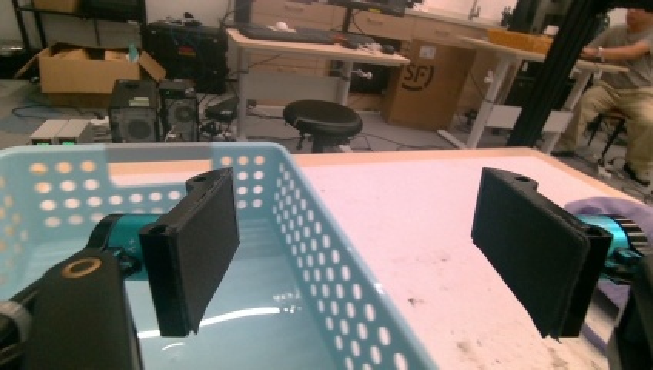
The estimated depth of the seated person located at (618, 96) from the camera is 238 centimeters.
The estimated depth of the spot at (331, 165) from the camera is 49 centimeters.
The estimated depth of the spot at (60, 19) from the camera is 228 centimeters.
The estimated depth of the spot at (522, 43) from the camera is 202 centimeters.
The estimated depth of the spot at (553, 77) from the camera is 130 centimeters.
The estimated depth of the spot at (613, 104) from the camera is 241 centimeters.
